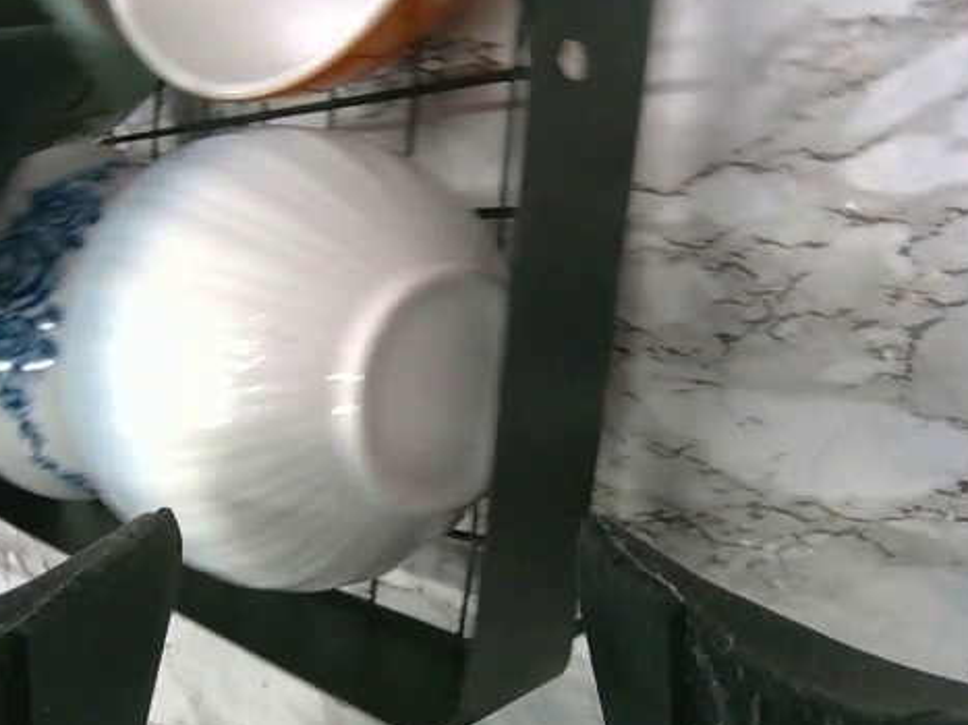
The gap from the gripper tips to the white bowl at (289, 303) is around 5 cm.
